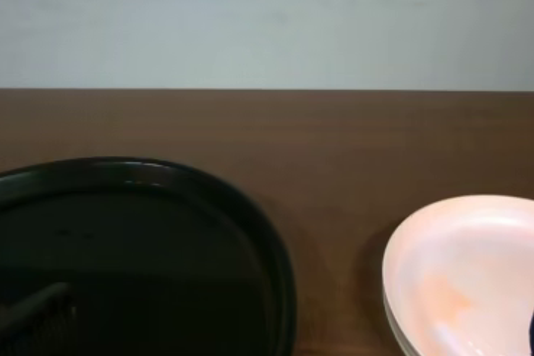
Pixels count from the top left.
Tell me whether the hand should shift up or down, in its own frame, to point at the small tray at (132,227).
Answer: Down.
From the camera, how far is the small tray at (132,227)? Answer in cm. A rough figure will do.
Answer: 39 cm.
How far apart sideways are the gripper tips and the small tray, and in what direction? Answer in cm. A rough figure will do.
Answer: 14 cm left.
